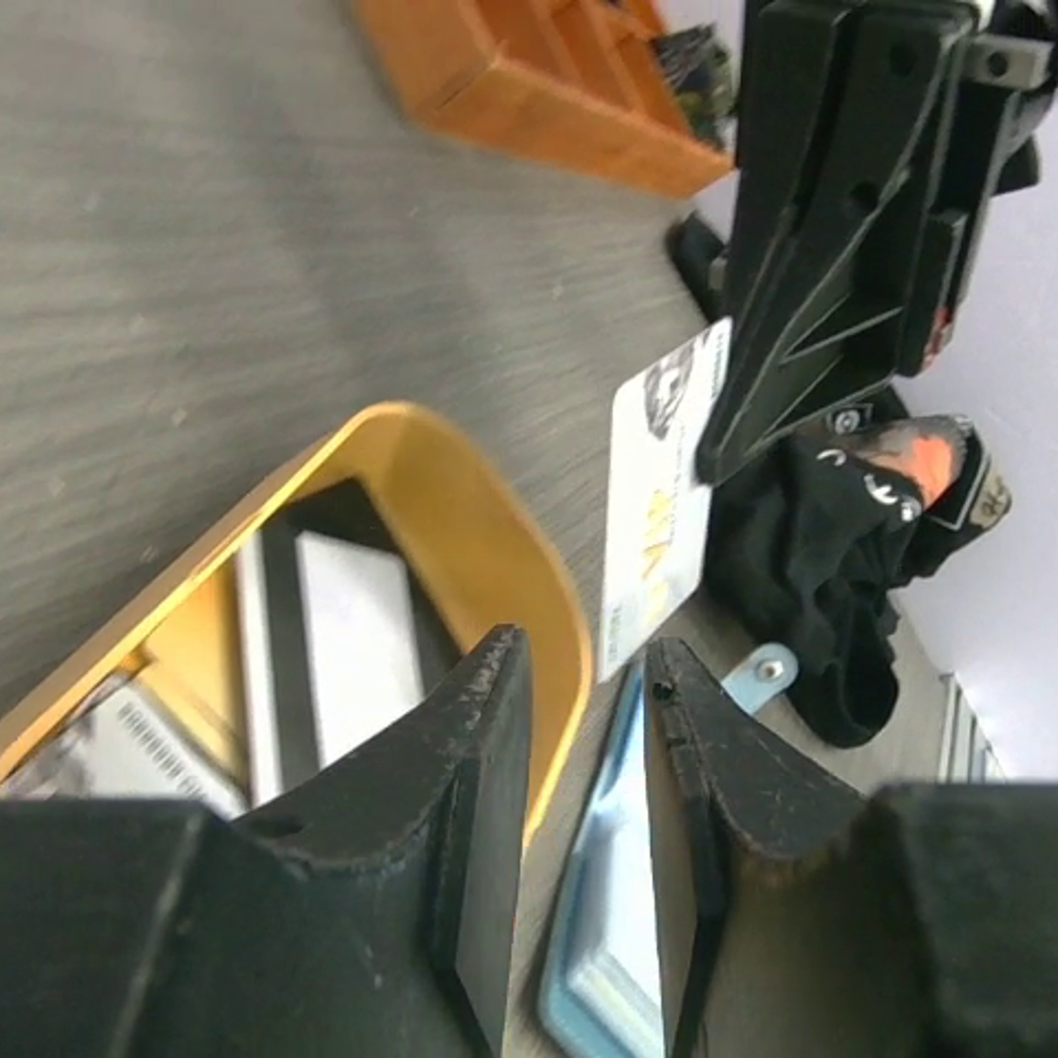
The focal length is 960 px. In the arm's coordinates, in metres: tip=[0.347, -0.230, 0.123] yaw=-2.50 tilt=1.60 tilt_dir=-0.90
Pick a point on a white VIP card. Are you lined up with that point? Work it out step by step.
White VIP card: at (660, 402)
Where the gripper would land if lowered straight down: (173, 844)
Gap right in the picture ≈ 0.026 m
Gap up in the picture ≈ 0.083 m
Picture right, in the arm's axes = (cos(yaw), sin(yaw)) = (cos(-2.50), sin(-2.50)) = (-0.801, -0.598)
Picture up, in the arm's axes = (-sin(yaw), cos(yaw)) = (0.598, -0.801)
Move = gap right × picture right + gap up × picture up = 0.026 × (-0.801, -0.598) + 0.083 × (0.598, -0.801) = (0.029, -0.082) m
New position = tip + move = (0.347, -0.230) + (0.029, -0.082) = (0.376, -0.312) m
Length of the move = √(0.029² + (-0.082)²) = 0.087 m
Lined up (within 0.02 m)? 0.087 ≥ 0.02, so no
